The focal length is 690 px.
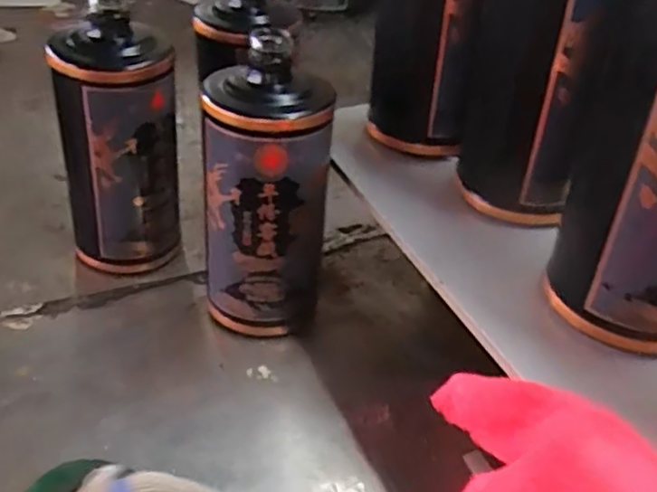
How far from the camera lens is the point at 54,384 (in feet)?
1.402

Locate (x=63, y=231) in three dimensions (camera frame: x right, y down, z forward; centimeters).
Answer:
(-21.2, -1.2, 55.3)

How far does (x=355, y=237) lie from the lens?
578mm

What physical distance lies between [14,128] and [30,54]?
6.30 inches

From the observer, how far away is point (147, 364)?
1.464 ft

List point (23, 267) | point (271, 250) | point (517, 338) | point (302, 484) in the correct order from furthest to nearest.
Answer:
1. point (23, 267)
2. point (271, 250)
3. point (302, 484)
4. point (517, 338)

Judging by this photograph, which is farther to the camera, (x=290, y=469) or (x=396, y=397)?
(x=396, y=397)

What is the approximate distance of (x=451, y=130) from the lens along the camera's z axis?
434mm

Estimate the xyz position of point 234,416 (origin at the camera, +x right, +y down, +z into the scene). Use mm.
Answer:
(-57, 104, 421)

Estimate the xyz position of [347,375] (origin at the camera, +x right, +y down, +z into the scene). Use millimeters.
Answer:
(13, 86, 459)

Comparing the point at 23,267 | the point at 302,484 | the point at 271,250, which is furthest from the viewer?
the point at 23,267

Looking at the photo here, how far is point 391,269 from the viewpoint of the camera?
54.5 centimetres

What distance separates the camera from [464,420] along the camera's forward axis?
0.328m

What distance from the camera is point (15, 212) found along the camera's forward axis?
566 millimetres

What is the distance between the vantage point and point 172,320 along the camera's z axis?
487mm

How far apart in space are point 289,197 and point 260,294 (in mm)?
73

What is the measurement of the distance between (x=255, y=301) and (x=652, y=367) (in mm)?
243

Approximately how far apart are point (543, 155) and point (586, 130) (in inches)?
0.96

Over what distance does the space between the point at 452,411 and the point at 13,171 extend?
464mm

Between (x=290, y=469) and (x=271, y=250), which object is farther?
(x=271, y=250)

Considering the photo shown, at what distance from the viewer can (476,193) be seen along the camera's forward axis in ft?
1.320

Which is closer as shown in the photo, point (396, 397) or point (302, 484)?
point (302, 484)

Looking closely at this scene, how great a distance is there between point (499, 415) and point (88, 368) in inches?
10.36
